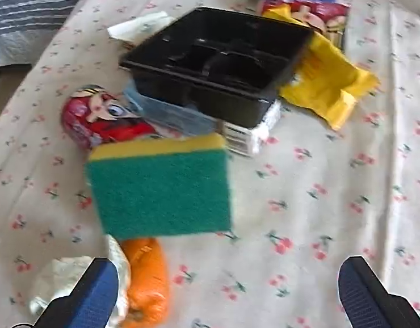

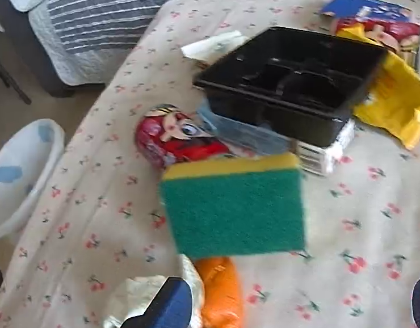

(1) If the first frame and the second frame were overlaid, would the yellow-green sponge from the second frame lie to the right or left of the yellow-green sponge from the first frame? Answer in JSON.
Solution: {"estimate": "right"}
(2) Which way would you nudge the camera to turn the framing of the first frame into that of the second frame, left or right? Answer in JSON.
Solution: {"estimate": "left"}
